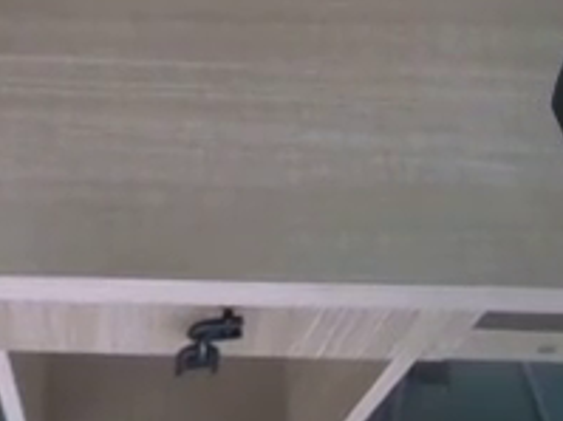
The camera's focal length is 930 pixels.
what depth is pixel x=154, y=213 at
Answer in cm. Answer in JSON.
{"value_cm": 45.5}
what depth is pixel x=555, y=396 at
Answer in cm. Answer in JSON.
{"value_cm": 122.2}
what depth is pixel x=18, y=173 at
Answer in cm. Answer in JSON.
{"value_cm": 45.1}
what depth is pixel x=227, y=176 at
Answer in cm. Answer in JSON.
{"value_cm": 47.3}
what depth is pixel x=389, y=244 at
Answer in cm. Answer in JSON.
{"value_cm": 47.2}
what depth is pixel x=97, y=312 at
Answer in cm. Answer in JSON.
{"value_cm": 48.8}
